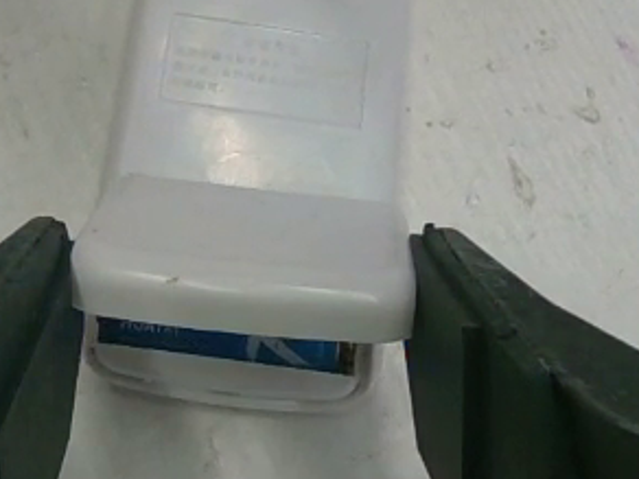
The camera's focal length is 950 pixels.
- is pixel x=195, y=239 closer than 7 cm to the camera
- no
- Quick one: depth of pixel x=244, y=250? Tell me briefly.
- Around 13.9 cm.
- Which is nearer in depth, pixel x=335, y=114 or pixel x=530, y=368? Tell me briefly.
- The nearer one is pixel x=530, y=368.
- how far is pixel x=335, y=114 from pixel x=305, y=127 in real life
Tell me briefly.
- Around 0.6 cm, point to point.
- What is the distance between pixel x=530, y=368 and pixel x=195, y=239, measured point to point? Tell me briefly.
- 6.2 cm
